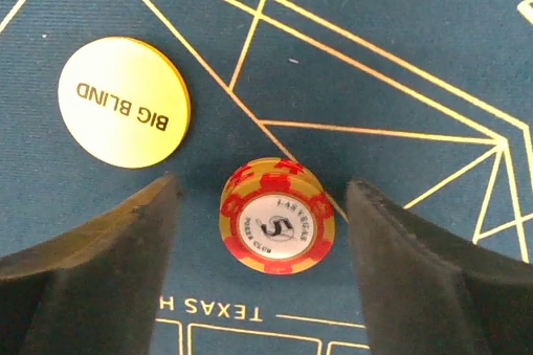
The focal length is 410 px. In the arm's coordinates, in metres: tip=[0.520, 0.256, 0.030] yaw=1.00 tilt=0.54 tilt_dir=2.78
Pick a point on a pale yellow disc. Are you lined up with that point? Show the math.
Pale yellow disc: at (123, 93)
Spot straight below the gripper: (260, 186)
Offset right in the image ≈ -0.049 m
Offset up in the image ≈ 0.032 m
Image right, in the arm's axes = (cos(yaw), sin(yaw)) = (cos(1.00), sin(1.00)) = (0.540, 0.841)
Image up, in the arm's axes = (-sin(yaw), cos(yaw)) = (-0.841, 0.540)
Move = offset right * image right + offset up * image up = -0.049 * (0.540, 0.841) + 0.032 * (-0.841, 0.540) = (-0.053, -0.024) m
Target = tip + move = (0.520, 0.256) + (-0.053, -0.024) = (0.467, 0.232) m
Distance to move = sqrt((-0.053)^2 + (-0.024)^2) = 0.058 m
Lined up (within 0.02 m)? 0.058 >= 0.02, so no
